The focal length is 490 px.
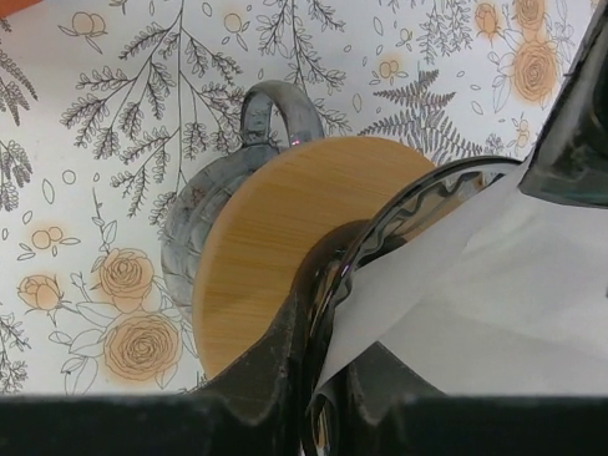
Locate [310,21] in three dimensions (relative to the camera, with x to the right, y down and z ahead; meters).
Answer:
(0.004, -0.111, 0.268)

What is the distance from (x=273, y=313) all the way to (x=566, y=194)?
91 mm

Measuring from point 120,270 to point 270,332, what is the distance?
16.3 cm

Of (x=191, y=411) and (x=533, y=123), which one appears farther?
(x=533, y=123)

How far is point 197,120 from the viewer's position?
0.253 m

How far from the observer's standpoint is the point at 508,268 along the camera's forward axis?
0.486 feet

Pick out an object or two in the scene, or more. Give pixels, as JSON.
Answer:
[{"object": "dripper", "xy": [426, 191]}, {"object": "flat tan ring", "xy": [257, 241]}, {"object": "grey see-through handle", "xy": [269, 110]}]

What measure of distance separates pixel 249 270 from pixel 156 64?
137 millimetres

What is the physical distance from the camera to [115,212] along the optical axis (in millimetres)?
245

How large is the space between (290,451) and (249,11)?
0.751 feet

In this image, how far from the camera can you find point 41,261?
0.235 meters

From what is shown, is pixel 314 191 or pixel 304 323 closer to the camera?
pixel 304 323

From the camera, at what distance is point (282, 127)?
27.0 cm

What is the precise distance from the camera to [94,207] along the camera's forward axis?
24.0 cm

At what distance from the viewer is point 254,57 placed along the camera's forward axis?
0.259m

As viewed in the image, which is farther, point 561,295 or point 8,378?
point 8,378

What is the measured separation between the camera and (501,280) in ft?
0.488

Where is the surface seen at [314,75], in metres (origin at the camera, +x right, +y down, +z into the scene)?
(0.006, -0.084, 0.274)
